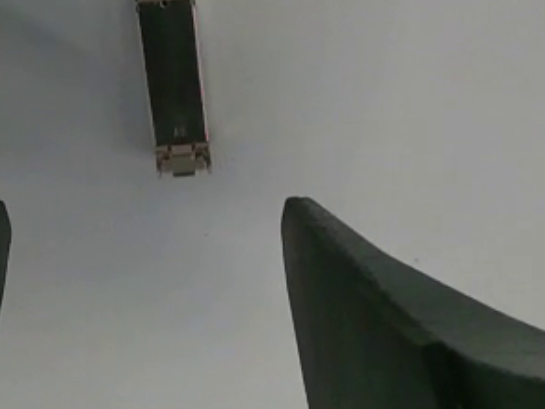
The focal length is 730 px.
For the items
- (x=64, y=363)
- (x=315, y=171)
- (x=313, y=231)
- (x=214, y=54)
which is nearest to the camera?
(x=313, y=231)

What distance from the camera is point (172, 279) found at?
209 mm

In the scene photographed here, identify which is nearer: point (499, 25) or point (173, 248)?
point (499, 25)

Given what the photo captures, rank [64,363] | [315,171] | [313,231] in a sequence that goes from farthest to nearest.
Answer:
[64,363] > [315,171] > [313,231]

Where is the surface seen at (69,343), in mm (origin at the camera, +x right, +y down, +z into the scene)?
(-61, 42, 217)

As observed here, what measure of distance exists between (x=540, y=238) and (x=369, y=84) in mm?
69

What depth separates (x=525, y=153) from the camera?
201mm

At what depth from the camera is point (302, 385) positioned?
235 mm

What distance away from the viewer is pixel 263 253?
208 millimetres

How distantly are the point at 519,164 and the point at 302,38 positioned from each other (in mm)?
69

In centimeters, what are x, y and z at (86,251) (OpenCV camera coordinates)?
(-5.2, 1.3, 20.1)

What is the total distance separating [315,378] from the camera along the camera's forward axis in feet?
0.43

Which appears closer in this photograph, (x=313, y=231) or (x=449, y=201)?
(x=313, y=231)

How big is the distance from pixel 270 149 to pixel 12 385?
0.11 meters

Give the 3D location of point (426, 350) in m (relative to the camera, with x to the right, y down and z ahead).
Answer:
(0.016, 0.015, 0.083)

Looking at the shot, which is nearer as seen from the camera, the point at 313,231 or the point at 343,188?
the point at 313,231

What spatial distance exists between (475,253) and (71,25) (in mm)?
127

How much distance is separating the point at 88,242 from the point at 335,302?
0.339ft

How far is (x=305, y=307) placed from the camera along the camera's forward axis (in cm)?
13.7

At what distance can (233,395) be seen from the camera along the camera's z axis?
234mm

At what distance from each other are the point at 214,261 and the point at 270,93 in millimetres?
52

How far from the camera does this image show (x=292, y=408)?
0.24 meters

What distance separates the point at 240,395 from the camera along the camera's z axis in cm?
23.4
